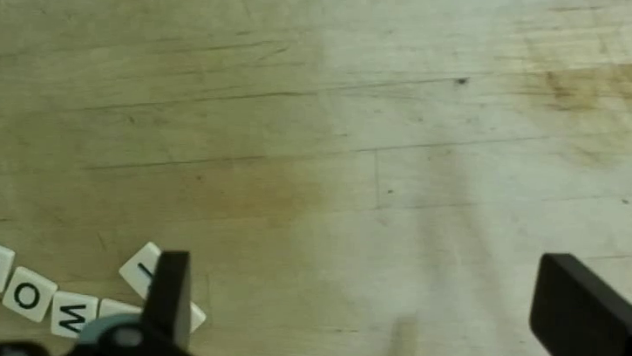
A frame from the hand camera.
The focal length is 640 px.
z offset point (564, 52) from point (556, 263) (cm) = 8.1
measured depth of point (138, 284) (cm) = 25.0
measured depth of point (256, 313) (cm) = 25.6
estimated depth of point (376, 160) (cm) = 24.5
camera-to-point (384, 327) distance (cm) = 25.7
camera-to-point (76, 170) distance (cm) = 24.6
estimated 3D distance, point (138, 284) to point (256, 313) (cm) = 4.9
